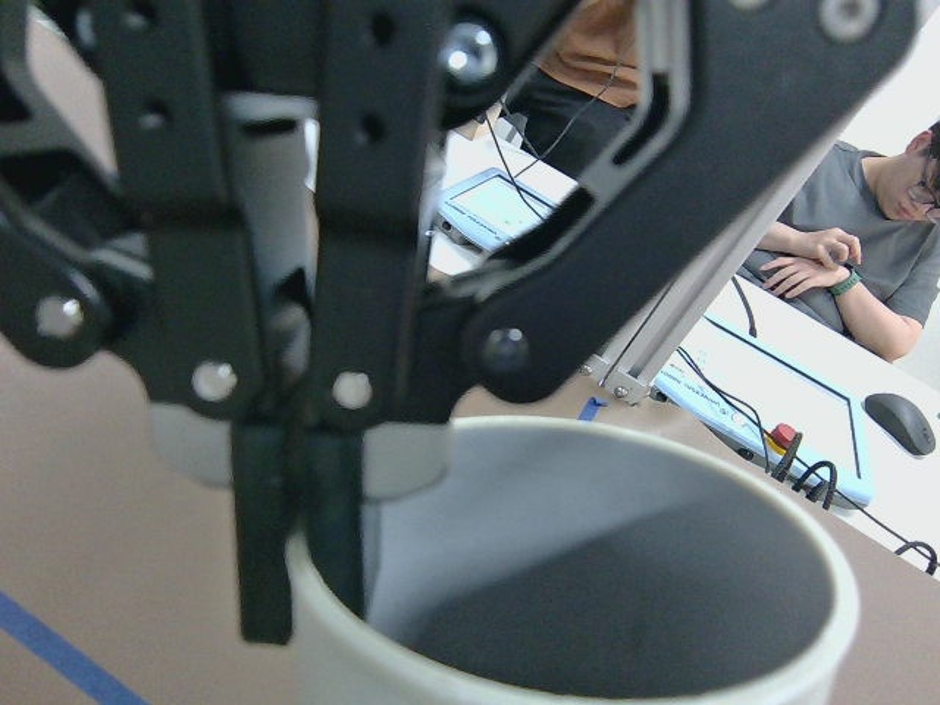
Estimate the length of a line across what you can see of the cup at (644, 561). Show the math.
Actual size: about 8.7 cm
Edges: (288, 561), (845, 561)
Size in the image = 845 - 288 = 557 px
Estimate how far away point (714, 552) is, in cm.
13.5
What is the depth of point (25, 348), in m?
0.09
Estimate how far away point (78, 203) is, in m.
0.10
